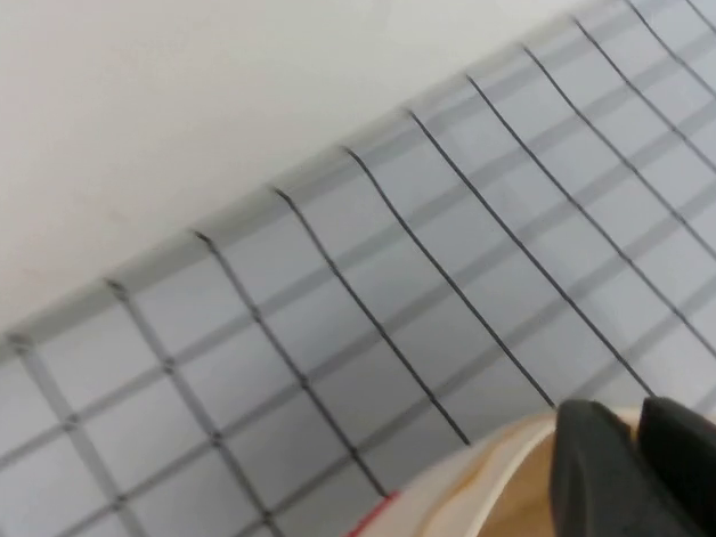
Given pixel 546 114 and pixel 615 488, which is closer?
pixel 615 488

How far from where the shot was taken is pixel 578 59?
470 millimetres

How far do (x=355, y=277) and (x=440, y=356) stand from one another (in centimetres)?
6.2

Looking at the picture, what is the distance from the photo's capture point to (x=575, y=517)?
9.4 centimetres

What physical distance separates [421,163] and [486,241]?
61 millimetres

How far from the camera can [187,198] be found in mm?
338

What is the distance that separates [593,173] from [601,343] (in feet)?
0.370

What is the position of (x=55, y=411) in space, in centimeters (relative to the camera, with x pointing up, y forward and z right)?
(-6.6, 31.7, -13.9)

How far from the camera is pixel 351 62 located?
34.1cm

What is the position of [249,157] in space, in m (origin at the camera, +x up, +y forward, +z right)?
(0.056, 0.346, -0.055)

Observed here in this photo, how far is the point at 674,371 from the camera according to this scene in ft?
1.234

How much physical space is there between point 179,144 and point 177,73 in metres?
0.041

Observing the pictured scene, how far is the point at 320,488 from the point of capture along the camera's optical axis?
0.317m

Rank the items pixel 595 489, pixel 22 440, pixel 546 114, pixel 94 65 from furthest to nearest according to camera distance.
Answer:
pixel 546 114 → pixel 22 440 → pixel 94 65 → pixel 595 489

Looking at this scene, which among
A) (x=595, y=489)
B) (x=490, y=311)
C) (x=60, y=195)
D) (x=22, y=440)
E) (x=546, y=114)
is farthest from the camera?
(x=546, y=114)

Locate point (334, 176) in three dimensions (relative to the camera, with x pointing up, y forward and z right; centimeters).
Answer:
(5.3, 39.8, -1.4)

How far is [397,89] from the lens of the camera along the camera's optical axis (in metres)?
0.397

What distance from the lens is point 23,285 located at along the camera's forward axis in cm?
30.8

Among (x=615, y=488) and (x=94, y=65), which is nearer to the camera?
(x=615, y=488)

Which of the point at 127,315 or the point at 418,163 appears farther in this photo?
the point at 418,163

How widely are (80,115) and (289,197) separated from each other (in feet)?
0.492

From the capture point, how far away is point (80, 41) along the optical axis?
22.5cm

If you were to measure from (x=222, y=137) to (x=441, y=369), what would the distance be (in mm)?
158
